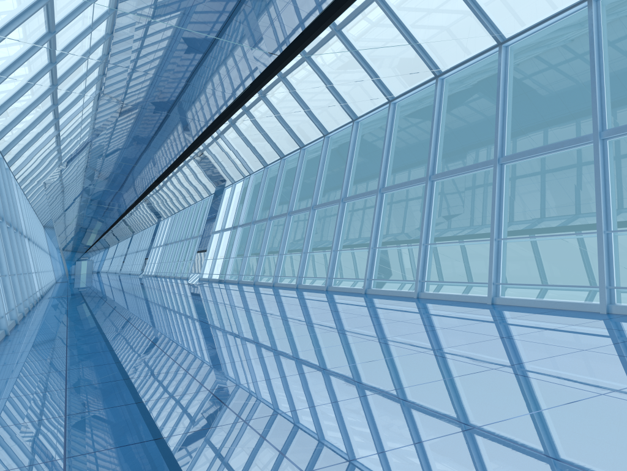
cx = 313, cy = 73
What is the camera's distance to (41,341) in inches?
297

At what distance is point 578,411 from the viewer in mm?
2946

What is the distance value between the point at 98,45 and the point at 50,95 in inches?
129

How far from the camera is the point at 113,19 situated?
6714 millimetres

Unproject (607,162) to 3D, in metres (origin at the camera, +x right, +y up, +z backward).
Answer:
(4.04, -1.22, -7.13)

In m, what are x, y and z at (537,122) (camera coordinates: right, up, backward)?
(22.32, -4.85, -51.71)

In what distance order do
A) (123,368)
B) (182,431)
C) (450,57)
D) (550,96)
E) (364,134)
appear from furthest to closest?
1. (550,96)
2. (364,134)
3. (450,57)
4. (123,368)
5. (182,431)

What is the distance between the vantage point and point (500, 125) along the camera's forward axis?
366 inches

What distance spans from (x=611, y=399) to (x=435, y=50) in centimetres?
644

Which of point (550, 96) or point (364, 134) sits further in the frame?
point (550, 96)

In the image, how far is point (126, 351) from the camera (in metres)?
6.14

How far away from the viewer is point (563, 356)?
4.30 metres

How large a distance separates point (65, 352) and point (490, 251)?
626 cm

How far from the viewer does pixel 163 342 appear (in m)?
6.63

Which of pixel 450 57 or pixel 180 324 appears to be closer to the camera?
pixel 180 324

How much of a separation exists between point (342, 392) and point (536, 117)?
53066 millimetres

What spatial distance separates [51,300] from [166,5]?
53.6 feet

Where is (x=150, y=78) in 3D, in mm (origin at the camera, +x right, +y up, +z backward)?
(-2700, -84, -8577)

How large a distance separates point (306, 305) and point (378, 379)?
20.4 ft

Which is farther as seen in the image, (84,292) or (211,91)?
(84,292)

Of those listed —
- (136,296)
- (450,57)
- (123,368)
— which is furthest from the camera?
(136,296)

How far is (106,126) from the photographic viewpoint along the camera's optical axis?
11614 millimetres

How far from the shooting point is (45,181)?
65.7ft
